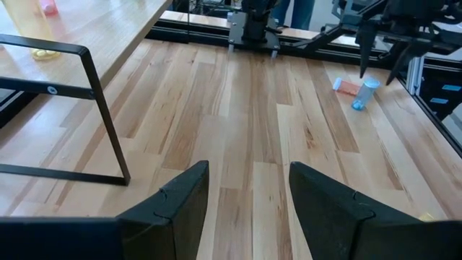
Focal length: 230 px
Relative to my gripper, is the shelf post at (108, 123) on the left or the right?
left
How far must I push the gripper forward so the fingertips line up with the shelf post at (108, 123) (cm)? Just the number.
10.9
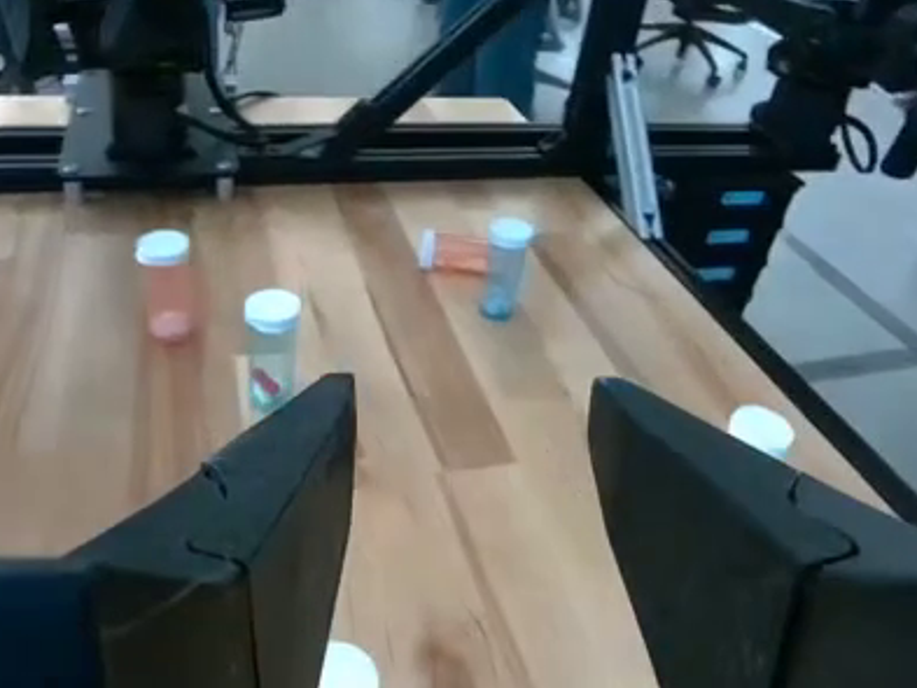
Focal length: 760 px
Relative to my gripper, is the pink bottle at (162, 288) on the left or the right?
left
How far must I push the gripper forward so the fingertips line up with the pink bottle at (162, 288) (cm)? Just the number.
28.3
